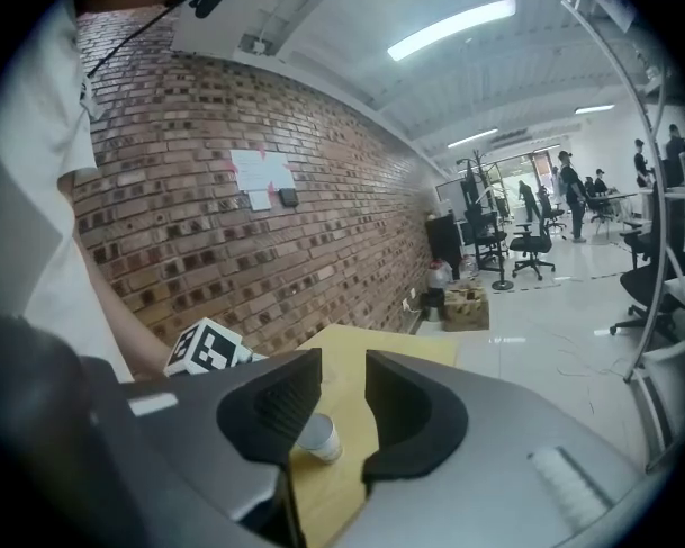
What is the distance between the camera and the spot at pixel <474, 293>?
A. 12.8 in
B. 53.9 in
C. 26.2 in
B.
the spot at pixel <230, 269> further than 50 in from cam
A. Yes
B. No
B.
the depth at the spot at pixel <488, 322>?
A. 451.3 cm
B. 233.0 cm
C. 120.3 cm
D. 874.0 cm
C.
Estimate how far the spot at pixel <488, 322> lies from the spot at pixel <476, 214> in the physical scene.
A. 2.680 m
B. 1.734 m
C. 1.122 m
B.
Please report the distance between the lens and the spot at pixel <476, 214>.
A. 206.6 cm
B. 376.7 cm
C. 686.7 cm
A.
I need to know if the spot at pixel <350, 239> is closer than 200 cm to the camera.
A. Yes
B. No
A.
